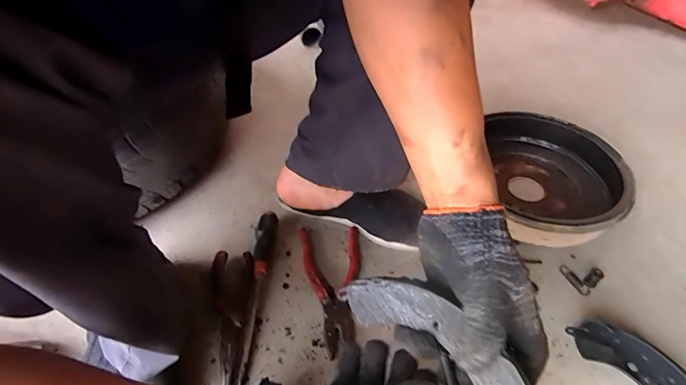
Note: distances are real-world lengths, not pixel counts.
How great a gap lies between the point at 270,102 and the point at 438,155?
59.3cm

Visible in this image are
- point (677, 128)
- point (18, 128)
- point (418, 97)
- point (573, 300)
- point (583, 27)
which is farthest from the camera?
point (583, 27)

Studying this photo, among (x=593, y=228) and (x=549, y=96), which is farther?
(x=549, y=96)

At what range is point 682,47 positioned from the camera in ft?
3.411

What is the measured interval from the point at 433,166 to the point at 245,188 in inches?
16.84

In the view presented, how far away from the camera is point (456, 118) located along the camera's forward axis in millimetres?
309

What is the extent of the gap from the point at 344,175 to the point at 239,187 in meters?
0.232

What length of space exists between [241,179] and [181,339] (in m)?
0.346

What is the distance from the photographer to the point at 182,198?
662 mm

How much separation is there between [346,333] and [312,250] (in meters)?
0.135

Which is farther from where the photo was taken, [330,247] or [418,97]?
[330,247]

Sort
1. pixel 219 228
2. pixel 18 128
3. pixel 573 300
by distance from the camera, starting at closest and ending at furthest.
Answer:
1. pixel 18 128
2. pixel 573 300
3. pixel 219 228

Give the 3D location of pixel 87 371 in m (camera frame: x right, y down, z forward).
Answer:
(-0.174, 0.122, 0.272)

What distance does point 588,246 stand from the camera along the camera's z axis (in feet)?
1.952

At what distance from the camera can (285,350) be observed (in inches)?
19.04

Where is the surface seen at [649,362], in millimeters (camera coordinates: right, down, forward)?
(344, 190, 460)

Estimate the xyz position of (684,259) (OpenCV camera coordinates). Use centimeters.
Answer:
(48.7, 9.6, 58.6)

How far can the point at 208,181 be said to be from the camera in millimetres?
692

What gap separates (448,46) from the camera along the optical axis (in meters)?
0.301

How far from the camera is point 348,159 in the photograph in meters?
0.520

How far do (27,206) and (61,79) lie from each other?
0.202ft

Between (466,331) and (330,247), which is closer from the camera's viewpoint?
(466,331)

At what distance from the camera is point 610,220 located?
55.6 cm
